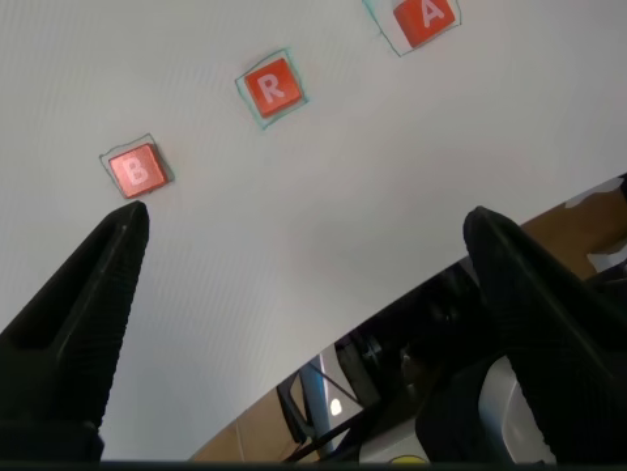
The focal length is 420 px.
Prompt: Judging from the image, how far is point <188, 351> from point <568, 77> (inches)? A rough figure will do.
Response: roughly 14 in

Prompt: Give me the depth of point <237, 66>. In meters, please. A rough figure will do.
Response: roughly 0.29 m

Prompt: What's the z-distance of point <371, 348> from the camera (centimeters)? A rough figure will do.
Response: roughly 90 cm

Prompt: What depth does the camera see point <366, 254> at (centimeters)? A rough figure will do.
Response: roughly 33 cm

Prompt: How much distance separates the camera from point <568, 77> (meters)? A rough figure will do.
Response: roughly 0.34 m

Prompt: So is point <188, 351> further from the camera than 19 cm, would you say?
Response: yes

